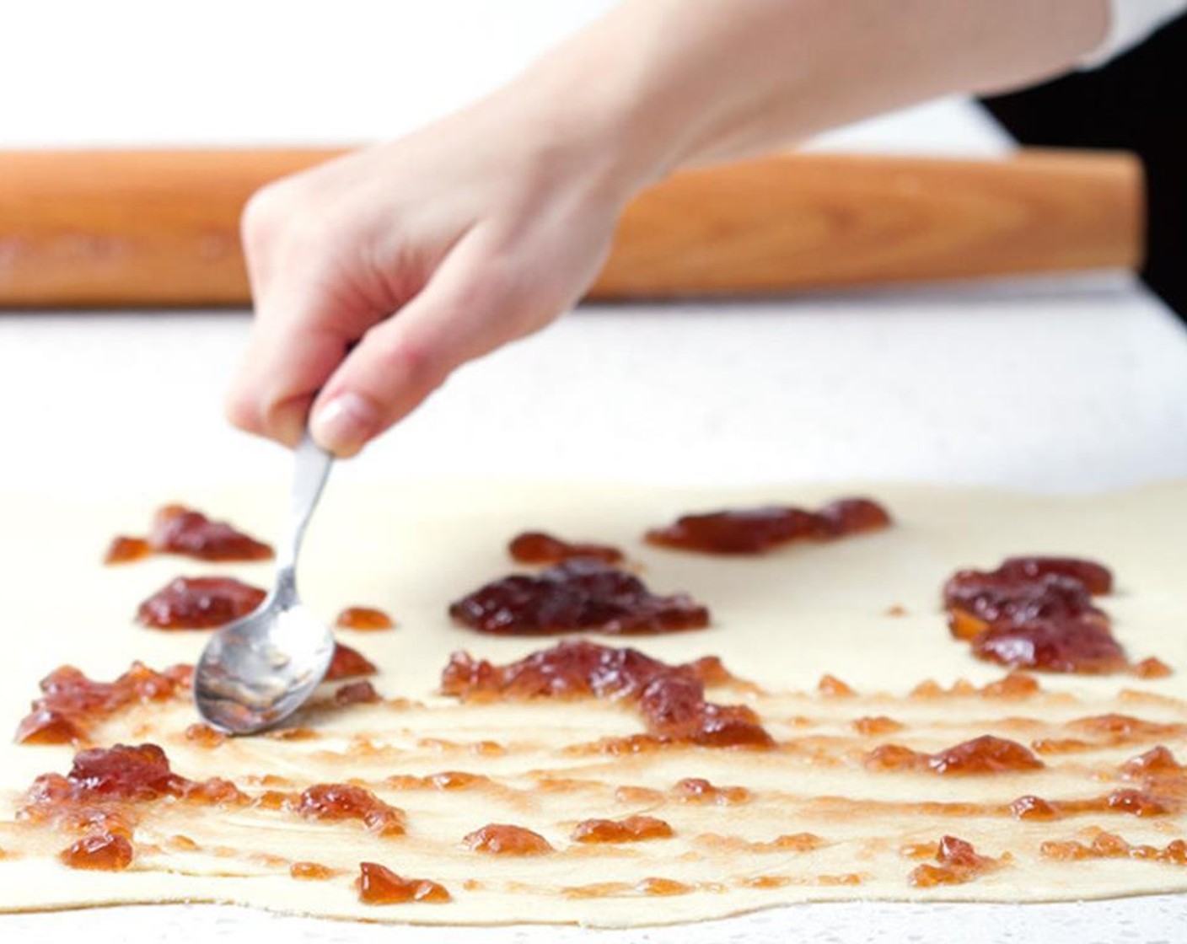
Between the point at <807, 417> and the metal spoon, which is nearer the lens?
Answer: metal spoon
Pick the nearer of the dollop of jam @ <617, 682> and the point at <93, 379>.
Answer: dollop of jam @ <617, 682>
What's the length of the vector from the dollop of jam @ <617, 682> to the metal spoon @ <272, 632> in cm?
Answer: 8.6
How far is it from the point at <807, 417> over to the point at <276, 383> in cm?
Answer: 24.7
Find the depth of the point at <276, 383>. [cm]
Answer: 86.0
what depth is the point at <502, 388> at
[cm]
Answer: 109.3
